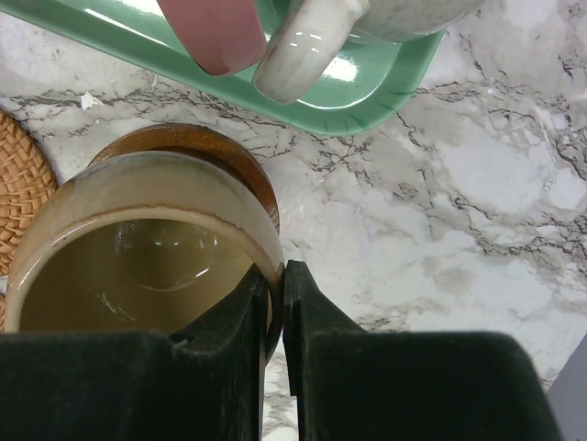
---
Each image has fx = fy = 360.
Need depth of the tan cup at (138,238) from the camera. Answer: 6.6 inches
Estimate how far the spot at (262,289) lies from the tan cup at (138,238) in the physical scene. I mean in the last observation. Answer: 3.4 inches
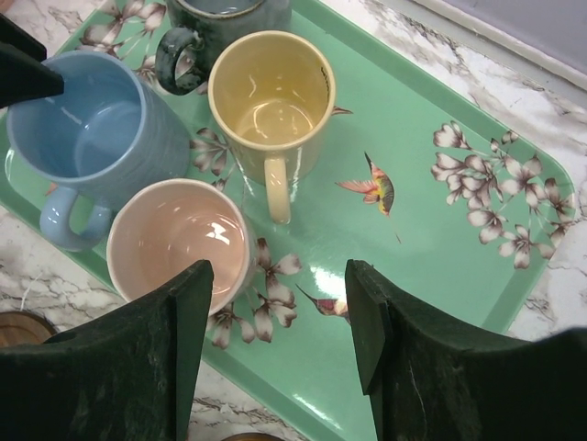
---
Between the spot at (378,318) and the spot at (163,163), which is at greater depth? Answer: the spot at (163,163)
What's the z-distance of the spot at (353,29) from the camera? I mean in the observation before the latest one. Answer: 5.0 inches
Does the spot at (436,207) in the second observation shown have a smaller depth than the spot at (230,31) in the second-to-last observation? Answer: no
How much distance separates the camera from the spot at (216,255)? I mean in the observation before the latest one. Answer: 6.9 inches
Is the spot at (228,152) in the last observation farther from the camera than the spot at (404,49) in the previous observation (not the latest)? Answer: yes
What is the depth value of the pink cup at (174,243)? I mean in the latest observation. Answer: 12.0 inches
